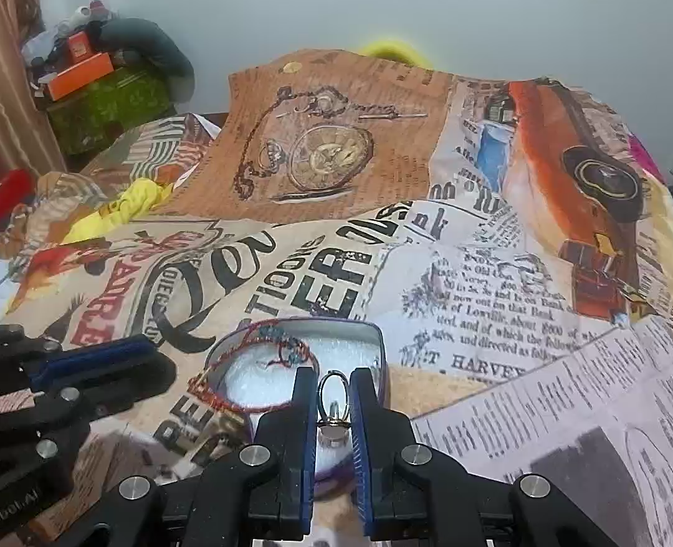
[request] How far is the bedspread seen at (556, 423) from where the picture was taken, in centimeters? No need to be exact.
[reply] The bedspread seen at (556, 423) has a depth from the camera of 19 cm.
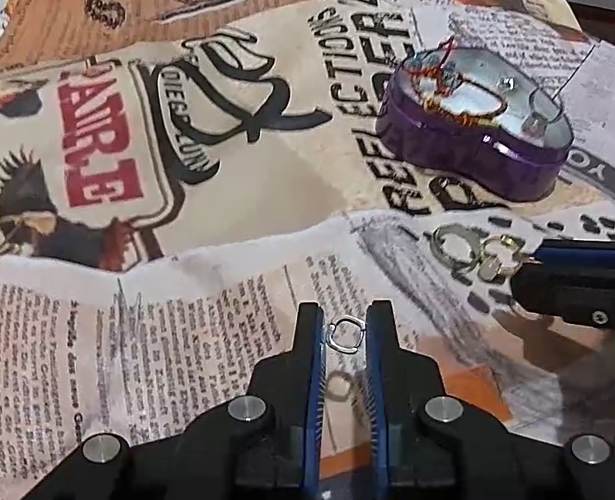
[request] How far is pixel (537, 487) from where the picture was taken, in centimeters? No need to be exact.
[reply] Pixel (537, 487) has a depth from the camera of 6 cm.
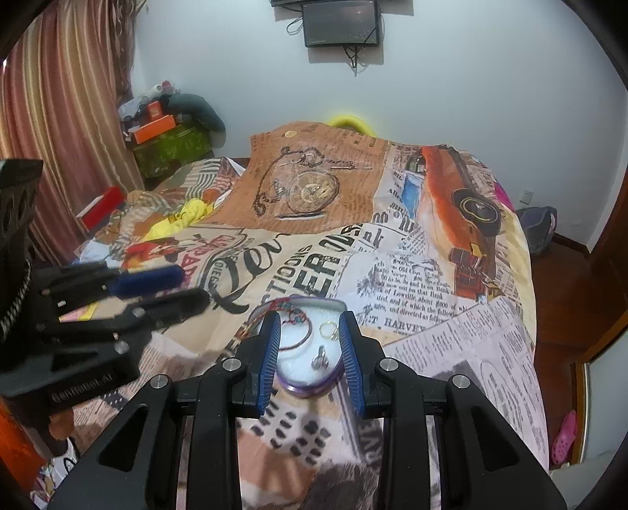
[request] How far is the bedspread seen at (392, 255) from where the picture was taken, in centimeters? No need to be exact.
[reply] The bedspread seen at (392, 255) has a depth from the camera of 32 cm.
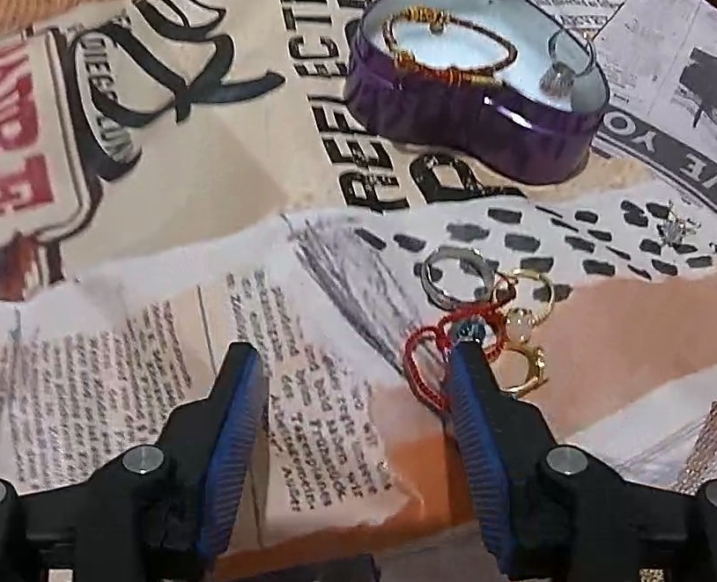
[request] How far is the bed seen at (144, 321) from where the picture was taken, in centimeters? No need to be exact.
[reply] The bed seen at (144, 321) has a depth from the camera of 15 cm.
